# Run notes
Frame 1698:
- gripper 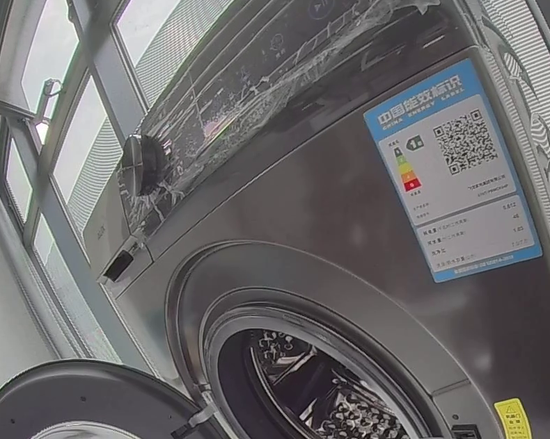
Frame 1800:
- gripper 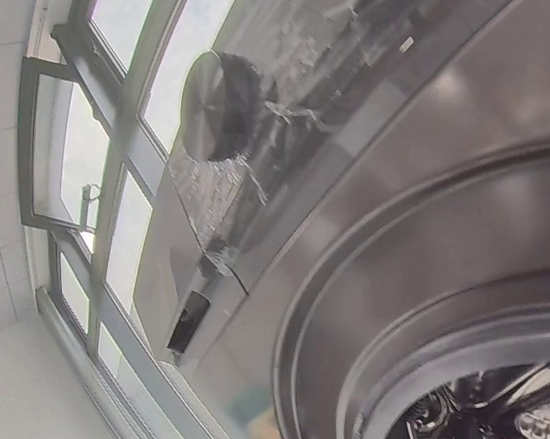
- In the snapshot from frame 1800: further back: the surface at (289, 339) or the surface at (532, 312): the surface at (289, 339)
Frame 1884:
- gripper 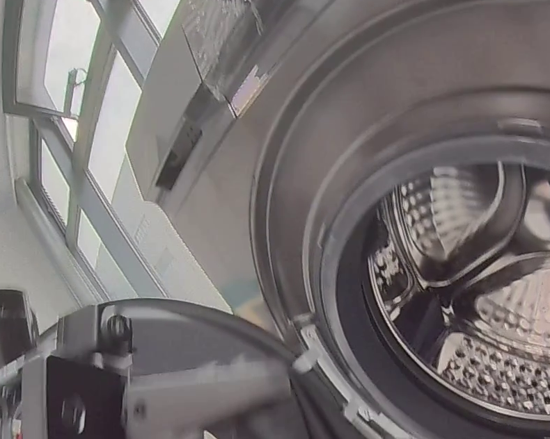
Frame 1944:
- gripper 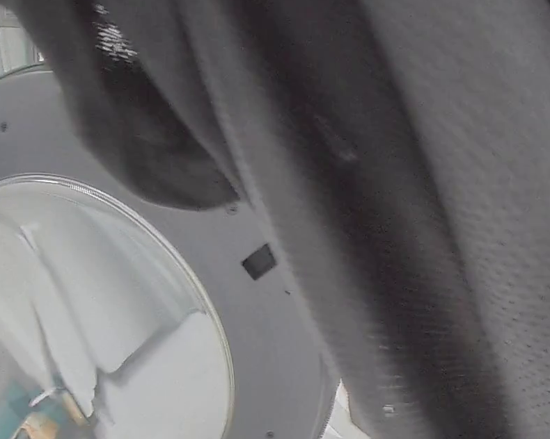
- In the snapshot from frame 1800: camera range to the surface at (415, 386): 168 millimetres
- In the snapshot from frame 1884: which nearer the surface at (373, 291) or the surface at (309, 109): the surface at (309, 109)
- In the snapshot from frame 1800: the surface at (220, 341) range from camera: 288 millimetres
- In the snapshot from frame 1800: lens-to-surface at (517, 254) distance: 125 millimetres
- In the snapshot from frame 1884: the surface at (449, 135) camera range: 187 millimetres
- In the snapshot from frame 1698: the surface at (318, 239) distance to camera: 255 millimetres
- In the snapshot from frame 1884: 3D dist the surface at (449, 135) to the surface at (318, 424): 163 millimetres
